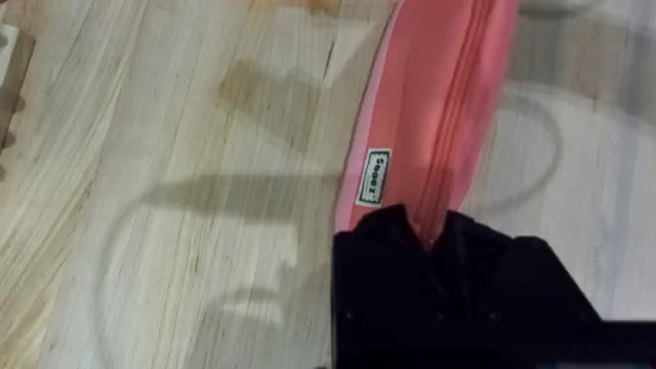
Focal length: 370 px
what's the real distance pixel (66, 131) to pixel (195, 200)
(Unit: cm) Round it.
10 centimetres.
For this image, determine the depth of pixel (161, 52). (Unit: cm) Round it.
27 centimetres.
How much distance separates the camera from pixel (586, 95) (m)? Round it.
0.29 metres.
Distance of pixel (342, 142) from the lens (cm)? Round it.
27 centimetres.
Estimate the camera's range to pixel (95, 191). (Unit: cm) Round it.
25 centimetres.
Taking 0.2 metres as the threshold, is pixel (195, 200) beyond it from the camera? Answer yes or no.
Yes.
